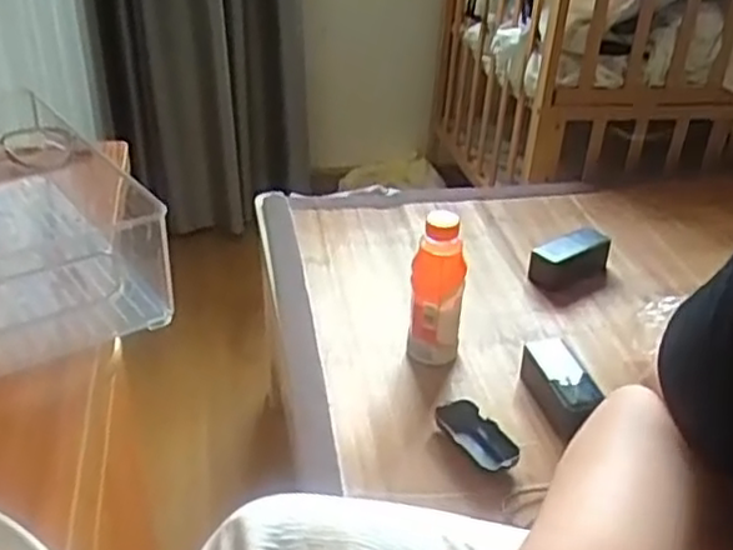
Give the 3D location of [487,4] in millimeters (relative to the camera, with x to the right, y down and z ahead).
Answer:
(270, -602, 1805)

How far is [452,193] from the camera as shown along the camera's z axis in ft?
4.563

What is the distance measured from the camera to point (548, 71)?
148.6 centimetres

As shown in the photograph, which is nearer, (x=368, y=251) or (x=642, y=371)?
(x=642, y=371)

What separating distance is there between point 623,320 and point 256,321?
3.098 ft

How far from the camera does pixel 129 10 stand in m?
1.790

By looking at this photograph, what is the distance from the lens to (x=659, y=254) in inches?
48.66

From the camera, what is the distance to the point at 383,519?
54.1 centimetres

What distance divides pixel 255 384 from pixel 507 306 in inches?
23.81

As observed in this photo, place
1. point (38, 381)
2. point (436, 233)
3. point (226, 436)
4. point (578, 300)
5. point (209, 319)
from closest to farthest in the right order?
point (38, 381)
point (436, 233)
point (578, 300)
point (226, 436)
point (209, 319)

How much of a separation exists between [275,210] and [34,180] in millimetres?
729

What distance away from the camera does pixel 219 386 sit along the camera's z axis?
4.937 ft

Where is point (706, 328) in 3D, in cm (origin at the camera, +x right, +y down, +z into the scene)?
(15.4, 2.4, 36.5)

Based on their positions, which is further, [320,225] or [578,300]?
[320,225]

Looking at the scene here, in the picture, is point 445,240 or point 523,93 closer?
point 445,240

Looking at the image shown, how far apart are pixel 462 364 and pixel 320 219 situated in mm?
414

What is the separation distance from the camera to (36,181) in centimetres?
64.7

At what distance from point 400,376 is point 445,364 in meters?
0.069

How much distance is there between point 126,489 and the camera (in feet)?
2.842

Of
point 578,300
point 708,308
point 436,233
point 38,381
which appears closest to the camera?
point 708,308

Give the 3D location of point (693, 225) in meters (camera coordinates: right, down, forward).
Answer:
(0.522, -0.079, 1.282)

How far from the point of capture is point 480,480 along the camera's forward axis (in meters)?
0.863

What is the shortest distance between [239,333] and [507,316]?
77.5 centimetres
